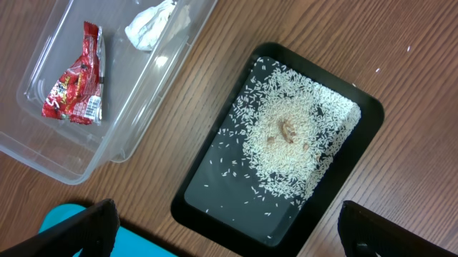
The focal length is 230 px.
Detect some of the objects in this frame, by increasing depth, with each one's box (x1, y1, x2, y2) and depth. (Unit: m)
1. clear plastic container: [0, 0, 217, 184]; 0.234 m
2. crumpled white tissue: [125, 0, 175, 51]; 0.285 m
3. red snack wrapper: [42, 21, 105, 125]; 0.303 m
4. white rice: [234, 62, 361, 208]; 0.329 m
5. black tray: [172, 43, 384, 256]; 0.356 m

